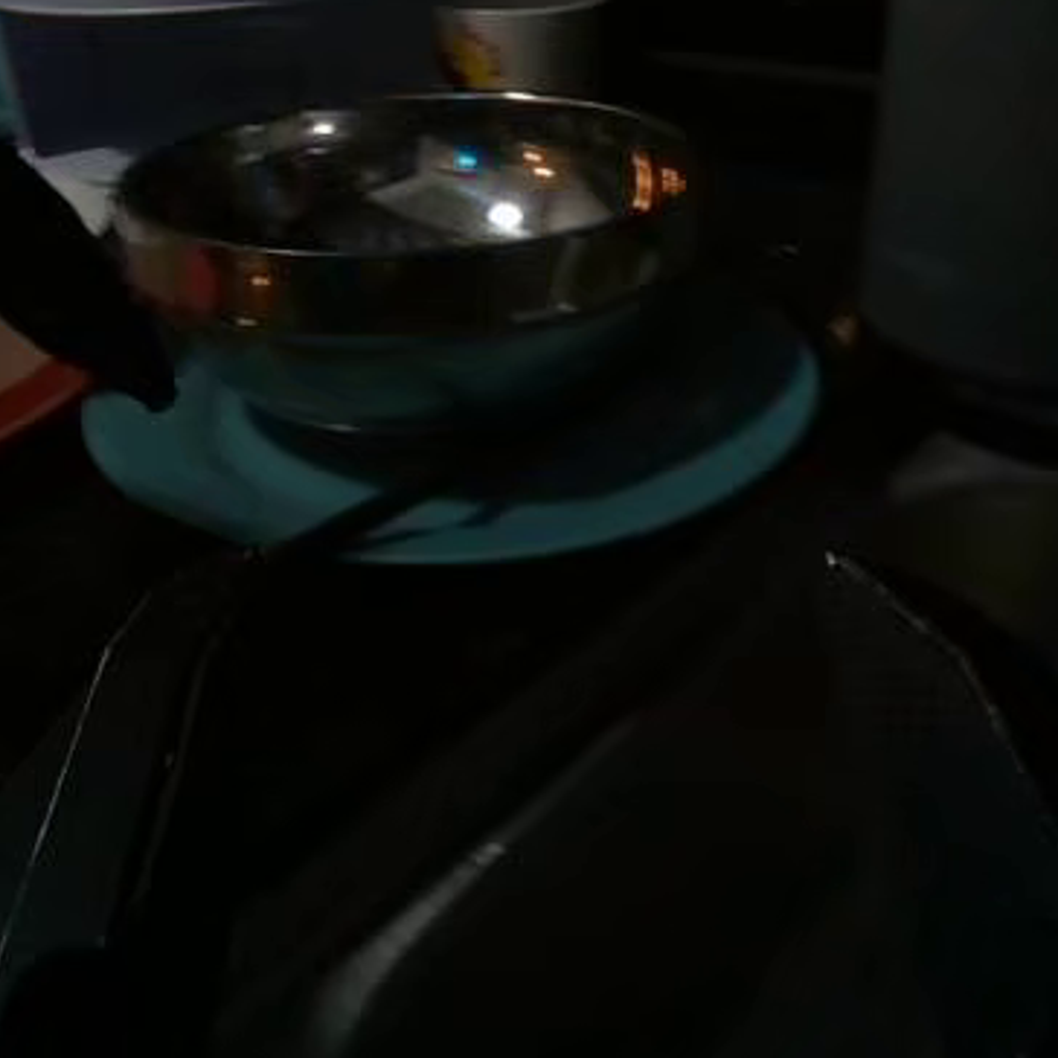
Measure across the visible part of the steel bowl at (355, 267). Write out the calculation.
Real size: about 15.0 cm
Edges: (134, 285), (693, 242)
Size in pixels = sqrt((693 - 134)^2 + (285 - 242)^2) = 561 px
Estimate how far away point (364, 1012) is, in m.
0.216
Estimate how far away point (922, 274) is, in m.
0.363
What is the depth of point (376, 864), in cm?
23.8
